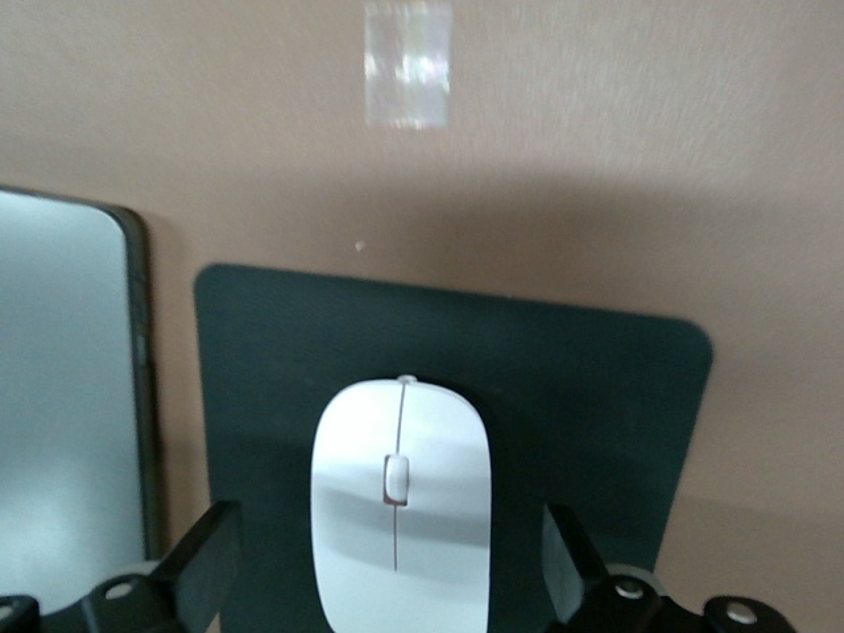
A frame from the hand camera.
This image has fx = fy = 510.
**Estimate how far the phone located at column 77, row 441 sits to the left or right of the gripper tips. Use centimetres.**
Left: 11.9 cm.

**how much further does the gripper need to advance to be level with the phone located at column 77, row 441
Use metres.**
0.025 m.

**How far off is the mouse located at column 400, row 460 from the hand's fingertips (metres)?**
0.020 m.

